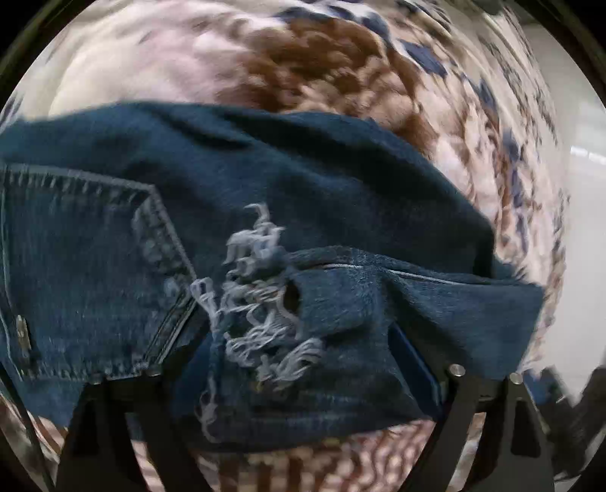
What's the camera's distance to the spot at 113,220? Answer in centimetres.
Approximately 8.3 cm
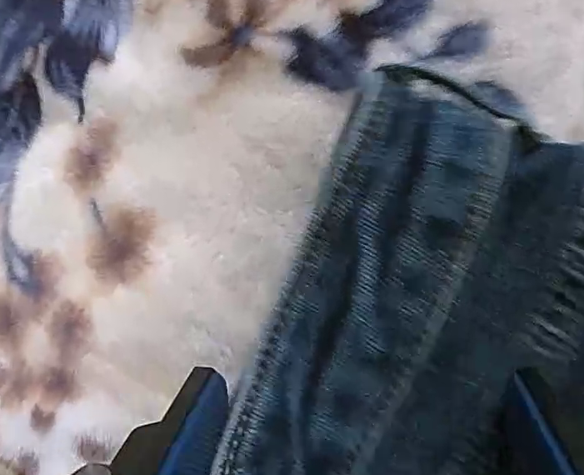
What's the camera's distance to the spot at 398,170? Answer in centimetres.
Approximately 12.6 cm
